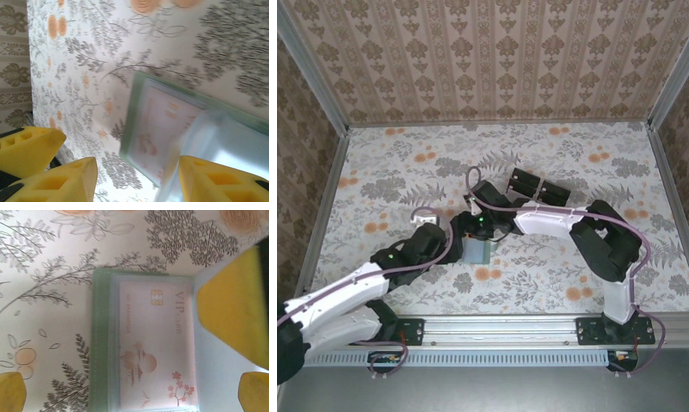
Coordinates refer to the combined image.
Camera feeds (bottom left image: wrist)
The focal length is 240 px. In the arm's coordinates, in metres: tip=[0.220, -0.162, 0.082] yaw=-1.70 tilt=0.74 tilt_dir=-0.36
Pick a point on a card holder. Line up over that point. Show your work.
Card holder: at (101, 349)
Spot straight below the gripper: (119, 372)
Error right in the image ≈ -0.013 m
Error up in the image ≈ 0.015 m
Image right, in the arm's axes = (cos(yaw), sin(yaw)) = (cos(-1.70), sin(-1.70)) = (-0.129, -0.992)
Image up, in the arm's axes = (-sin(yaw), cos(yaw)) = (0.992, -0.129)
Move = error right · image right + error up · image up = -0.013 · (-0.129, -0.992) + 0.015 · (0.992, -0.129) = (0.017, 0.011) m
Target = tip + move = (0.220, -0.162) + (0.017, 0.011) = (0.237, -0.151) m
Length of the move = √(0.017² + 0.011²) = 0.02025 m
Already lined up (within 0.02 m)? 0.02025 ≥ 0.02, so no
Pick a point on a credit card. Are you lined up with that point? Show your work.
Credit card: at (152, 337)
Spot straight below the gripper: (119, 372)
Error right in the image ≈ 0.022 m
Error up in the image ≈ 0.023 m
Image right, in the arm's axes = (cos(yaw), sin(yaw)) = (cos(-1.70), sin(-1.70)) = (-0.129, -0.992)
Image up, in the arm's axes = (-sin(yaw), cos(yaw)) = (0.992, -0.129)
Move = error right · image right + error up · image up = 0.022 · (-0.129, -0.992) + 0.023 · (0.992, -0.129) = (0.020, -0.025) m
Target = tip + move = (0.220, -0.162) + (0.020, -0.025) = (0.240, -0.187) m
Length of the move = √(0.020² + (-0.025)²) = 0.032 m
Lined up (within 0.02 m)? 0.032 ≥ 0.02, so no
